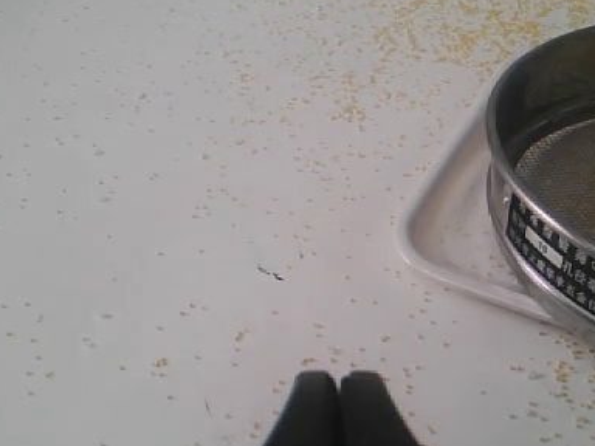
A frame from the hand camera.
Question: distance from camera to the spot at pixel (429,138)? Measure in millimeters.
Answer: That's 391 mm.

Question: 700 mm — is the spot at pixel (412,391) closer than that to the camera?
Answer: Yes

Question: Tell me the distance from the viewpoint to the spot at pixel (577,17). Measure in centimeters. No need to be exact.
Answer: It's 47 cm away.

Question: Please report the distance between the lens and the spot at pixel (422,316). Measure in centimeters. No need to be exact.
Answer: It's about 31 cm away.

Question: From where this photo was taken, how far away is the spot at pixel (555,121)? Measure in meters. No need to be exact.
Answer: It's about 0.37 m away.

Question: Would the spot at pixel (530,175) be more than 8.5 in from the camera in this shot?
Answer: Yes

